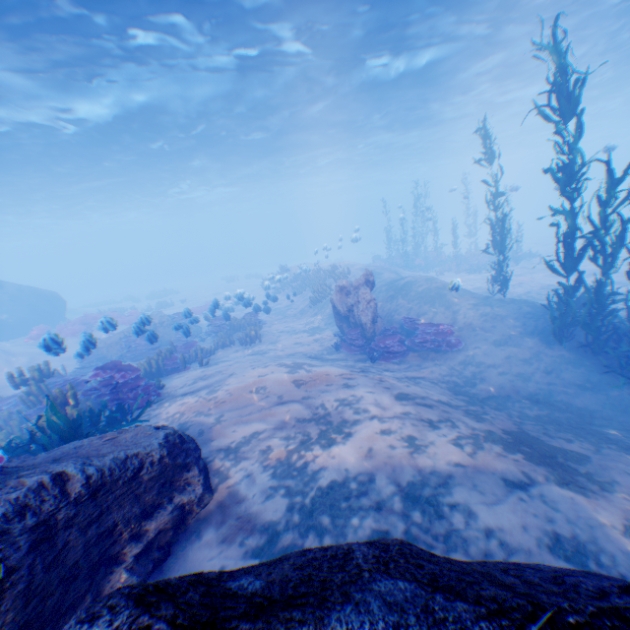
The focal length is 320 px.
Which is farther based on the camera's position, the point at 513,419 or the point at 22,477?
the point at 513,419

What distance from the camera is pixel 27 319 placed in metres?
24.3

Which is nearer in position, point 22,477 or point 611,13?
point 22,477

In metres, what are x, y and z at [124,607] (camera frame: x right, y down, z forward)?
(-0.64, 0.99, 1.07)

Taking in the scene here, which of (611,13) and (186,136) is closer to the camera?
(611,13)

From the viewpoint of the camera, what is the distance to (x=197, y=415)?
6.34 meters

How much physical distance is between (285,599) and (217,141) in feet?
92.2

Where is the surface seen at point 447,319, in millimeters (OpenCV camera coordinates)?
(4952, 166, 11781)

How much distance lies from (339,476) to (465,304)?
980cm

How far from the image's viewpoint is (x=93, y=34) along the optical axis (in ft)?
36.8

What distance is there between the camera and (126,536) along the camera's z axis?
3180 mm

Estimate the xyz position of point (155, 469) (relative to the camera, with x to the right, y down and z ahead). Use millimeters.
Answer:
(-1812, 1745, 3568)

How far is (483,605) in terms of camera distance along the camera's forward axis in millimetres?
1122

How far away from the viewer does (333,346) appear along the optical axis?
12.4m

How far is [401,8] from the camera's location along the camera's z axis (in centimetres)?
1255

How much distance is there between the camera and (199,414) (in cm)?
636

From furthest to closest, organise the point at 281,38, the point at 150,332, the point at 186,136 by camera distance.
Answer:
the point at 186,136
the point at 281,38
the point at 150,332

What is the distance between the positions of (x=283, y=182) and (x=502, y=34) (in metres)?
34.0

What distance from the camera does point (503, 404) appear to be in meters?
7.21

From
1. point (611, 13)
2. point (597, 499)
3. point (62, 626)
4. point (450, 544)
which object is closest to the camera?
point (62, 626)

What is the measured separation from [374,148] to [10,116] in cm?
3009

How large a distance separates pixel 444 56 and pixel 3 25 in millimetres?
18920

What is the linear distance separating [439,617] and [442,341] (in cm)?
1027
